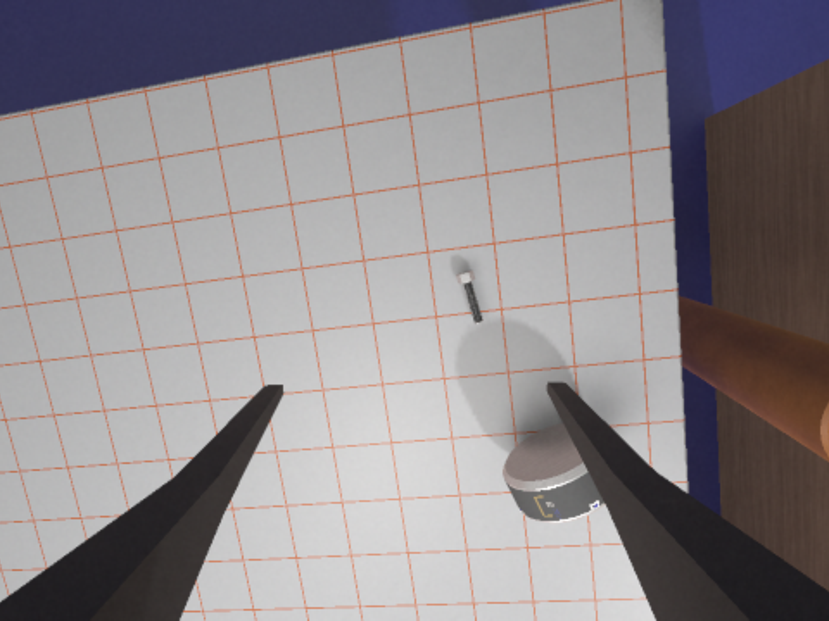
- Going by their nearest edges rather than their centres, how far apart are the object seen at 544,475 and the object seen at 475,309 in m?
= 0.106
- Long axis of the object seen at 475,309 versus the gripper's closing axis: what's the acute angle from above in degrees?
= 73
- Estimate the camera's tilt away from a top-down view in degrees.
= 12
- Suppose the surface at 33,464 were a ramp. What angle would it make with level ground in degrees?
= 0
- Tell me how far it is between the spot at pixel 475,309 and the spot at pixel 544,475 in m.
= 0.134
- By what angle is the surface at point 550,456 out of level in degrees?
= 90
